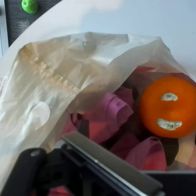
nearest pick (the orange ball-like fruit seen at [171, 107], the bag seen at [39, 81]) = bag
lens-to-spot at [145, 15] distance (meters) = 0.267
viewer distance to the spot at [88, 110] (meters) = 0.207
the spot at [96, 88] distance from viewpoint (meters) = 0.193
